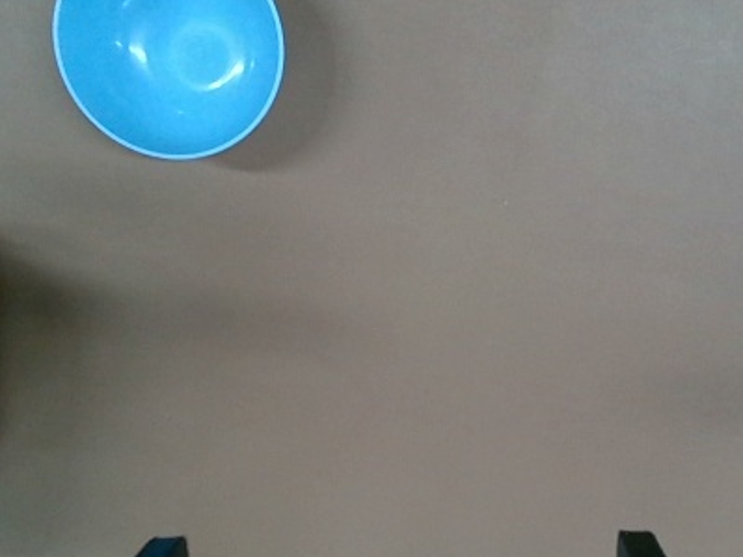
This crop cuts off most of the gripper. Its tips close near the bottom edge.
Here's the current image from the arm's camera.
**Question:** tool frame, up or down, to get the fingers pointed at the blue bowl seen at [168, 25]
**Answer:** up

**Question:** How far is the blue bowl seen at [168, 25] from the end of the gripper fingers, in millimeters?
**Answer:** ~409 mm

